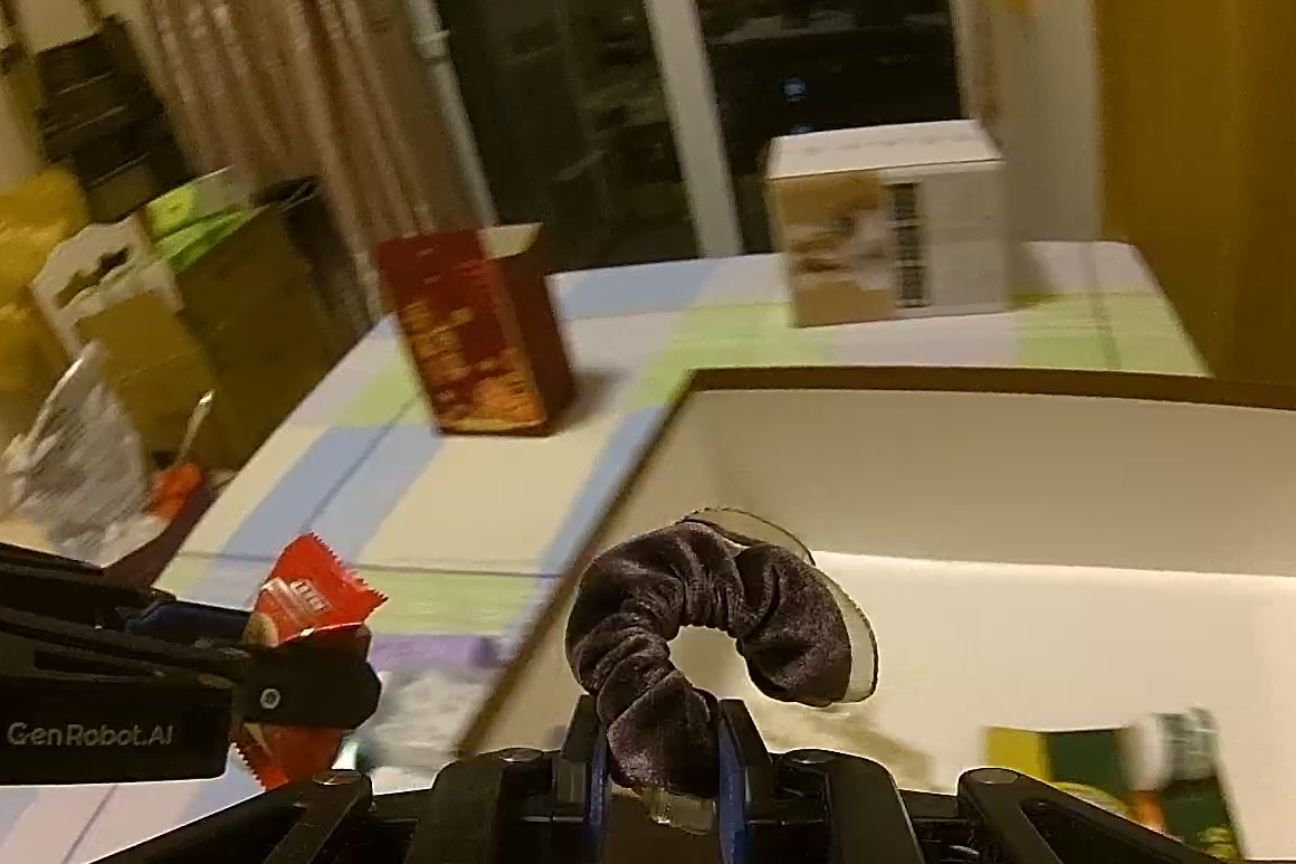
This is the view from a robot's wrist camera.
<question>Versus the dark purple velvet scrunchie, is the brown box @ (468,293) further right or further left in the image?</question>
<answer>left</answer>
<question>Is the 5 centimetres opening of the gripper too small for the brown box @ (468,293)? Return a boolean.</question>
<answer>true</answer>
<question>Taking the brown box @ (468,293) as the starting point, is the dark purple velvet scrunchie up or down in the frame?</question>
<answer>down</answer>
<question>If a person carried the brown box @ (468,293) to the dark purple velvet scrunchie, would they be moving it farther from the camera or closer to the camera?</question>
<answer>closer</answer>
